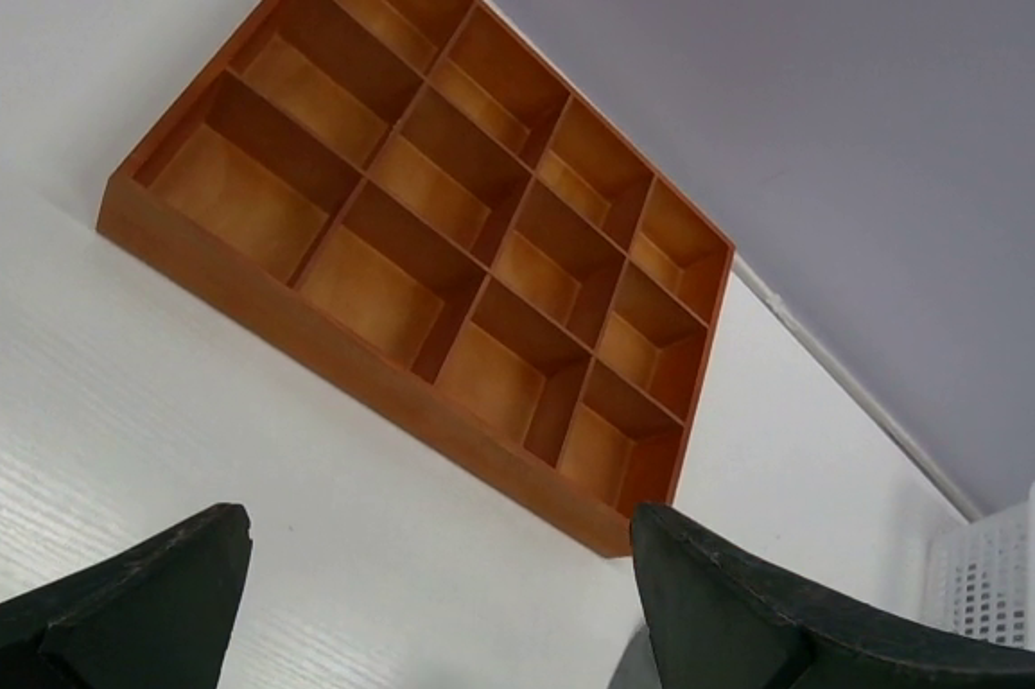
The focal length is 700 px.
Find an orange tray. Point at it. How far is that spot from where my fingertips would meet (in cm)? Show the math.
Where the fingertips would meet: at (438, 517), depth ≈ 14.9 cm
Orange tray: at (354, 359), depth ≈ 34.7 cm
Ahead = object depth − fingertip depth = 34.7 − 14.9 = 19.8 cm
Right of the fingertips ≈ -4.9 cm
Down from the fingertips ≈ -5.6 cm
Distance = √(ahead² + right² + down²) = √(19.8² + (-4.9)² + (-5.6)²) = 21.2 cm
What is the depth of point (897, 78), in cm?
46.7
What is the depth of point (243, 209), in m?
0.359
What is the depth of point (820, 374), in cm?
63.2
